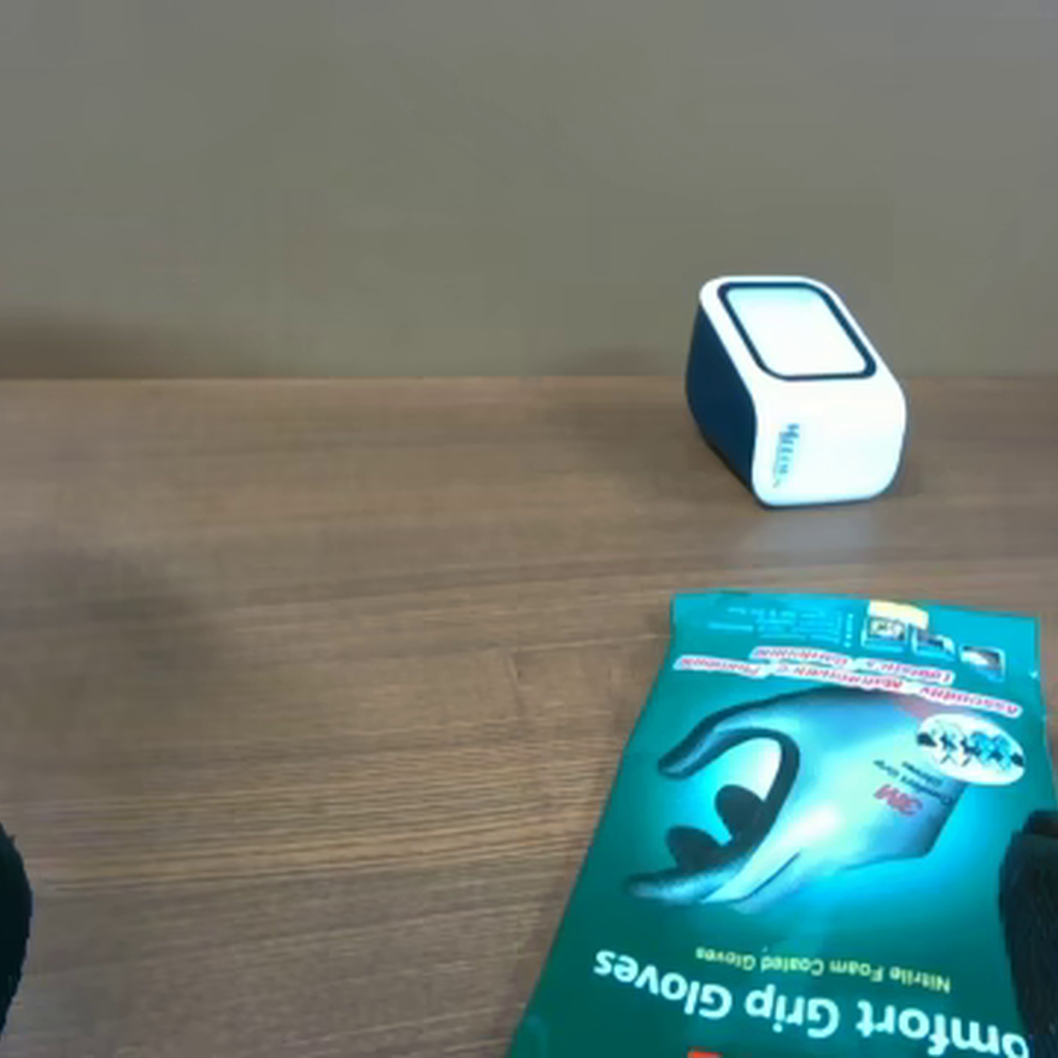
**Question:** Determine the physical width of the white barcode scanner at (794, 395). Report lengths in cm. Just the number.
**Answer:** 11.6

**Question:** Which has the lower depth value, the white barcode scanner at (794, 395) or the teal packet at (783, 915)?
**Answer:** teal packet

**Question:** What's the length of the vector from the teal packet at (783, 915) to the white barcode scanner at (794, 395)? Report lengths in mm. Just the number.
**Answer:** 290

